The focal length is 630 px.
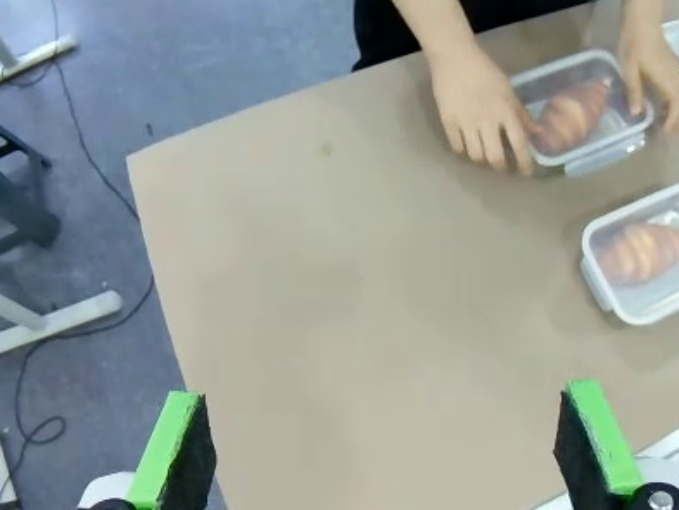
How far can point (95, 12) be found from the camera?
2.074 metres

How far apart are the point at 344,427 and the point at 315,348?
97 millimetres

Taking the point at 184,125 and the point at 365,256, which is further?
the point at 184,125

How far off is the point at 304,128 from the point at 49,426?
1.282 m

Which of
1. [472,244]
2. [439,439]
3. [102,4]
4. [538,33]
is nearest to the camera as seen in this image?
[439,439]

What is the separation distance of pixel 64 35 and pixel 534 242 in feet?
6.477

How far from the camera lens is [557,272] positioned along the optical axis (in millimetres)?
723

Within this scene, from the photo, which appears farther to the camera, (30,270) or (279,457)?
(30,270)

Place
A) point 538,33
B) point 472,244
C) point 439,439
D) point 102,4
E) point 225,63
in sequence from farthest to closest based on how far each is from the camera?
point 102,4
point 225,63
point 538,33
point 472,244
point 439,439

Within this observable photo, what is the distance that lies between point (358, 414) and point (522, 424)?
0.185 m

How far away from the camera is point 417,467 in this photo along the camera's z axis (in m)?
0.660

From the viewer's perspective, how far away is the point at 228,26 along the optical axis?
199.4cm

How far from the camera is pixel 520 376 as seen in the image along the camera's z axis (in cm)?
68.5

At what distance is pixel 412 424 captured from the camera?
67.7 cm

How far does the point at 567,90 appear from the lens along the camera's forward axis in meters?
0.789

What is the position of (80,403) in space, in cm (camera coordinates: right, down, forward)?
(-72.4, 41.5, 161.7)

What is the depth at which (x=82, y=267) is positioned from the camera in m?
1.755

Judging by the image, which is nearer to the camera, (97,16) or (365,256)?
(365,256)

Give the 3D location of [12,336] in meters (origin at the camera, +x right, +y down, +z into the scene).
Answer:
(-0.955, 0.242, 1.655)

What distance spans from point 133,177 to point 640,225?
65.5 centimetres

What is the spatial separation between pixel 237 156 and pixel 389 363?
1.089ft

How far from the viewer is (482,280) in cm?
72.7

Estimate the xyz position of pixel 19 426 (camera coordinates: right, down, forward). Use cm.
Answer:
(-92.4, 49.5, 160.3)
